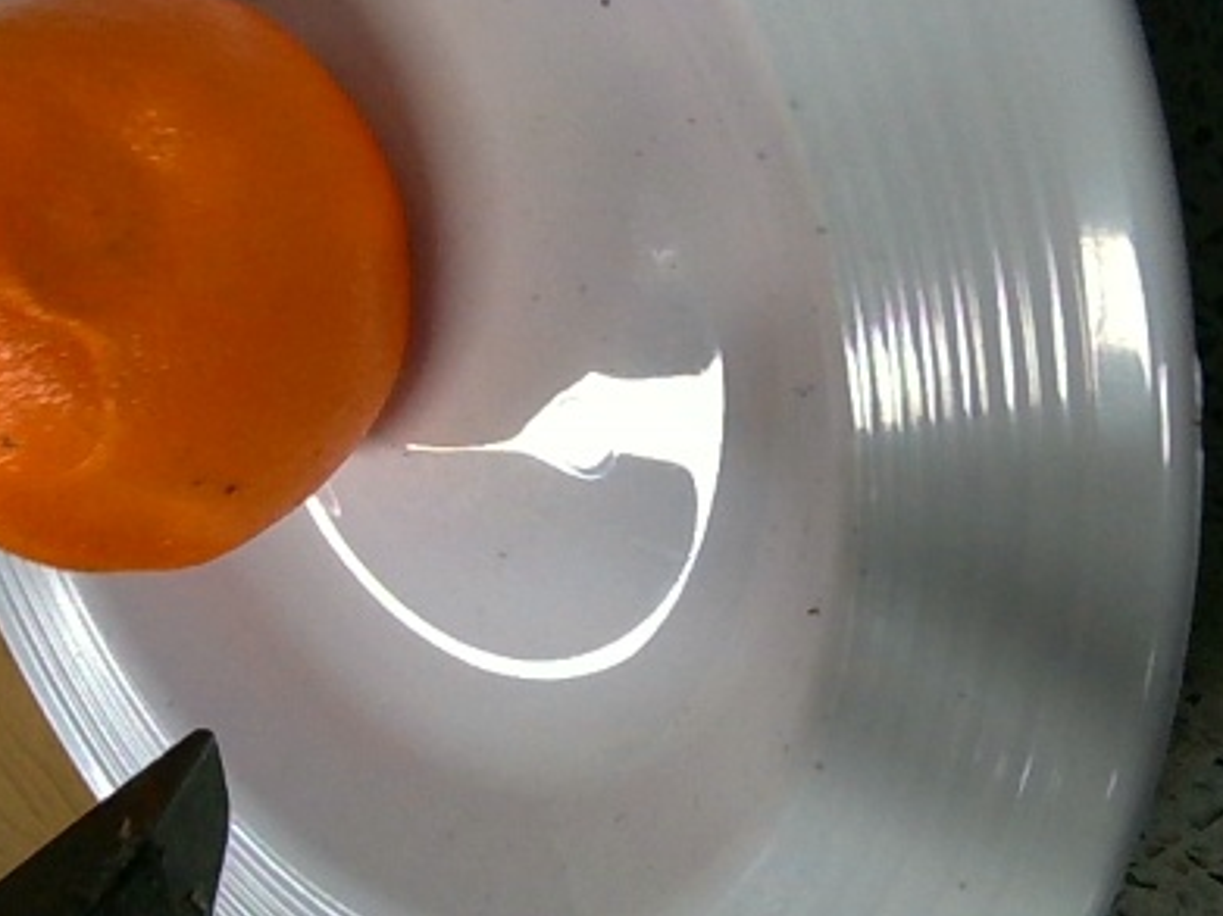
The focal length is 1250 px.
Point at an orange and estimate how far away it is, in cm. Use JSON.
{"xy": [107, 276], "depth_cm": 13.4}
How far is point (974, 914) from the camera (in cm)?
10.5
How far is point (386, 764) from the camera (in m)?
0.192
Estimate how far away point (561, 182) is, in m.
0.146
